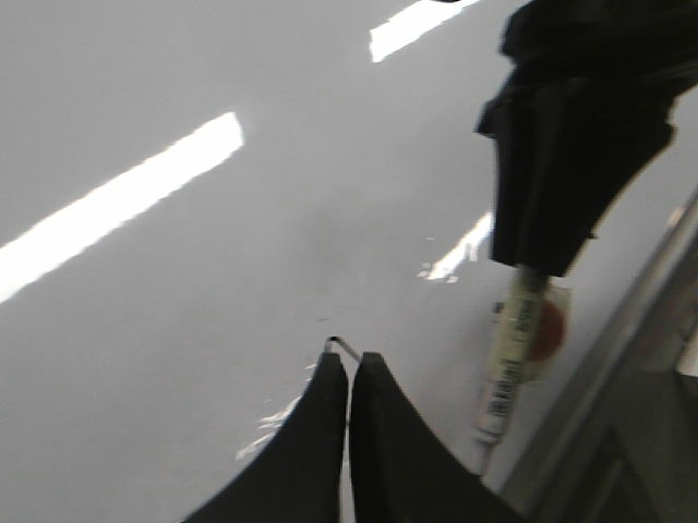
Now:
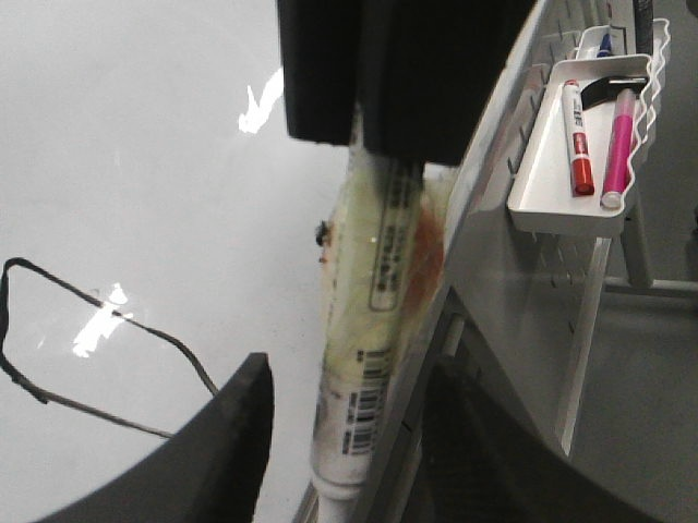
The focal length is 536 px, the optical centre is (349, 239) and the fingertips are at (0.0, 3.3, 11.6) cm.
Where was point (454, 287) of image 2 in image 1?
[614, 428]
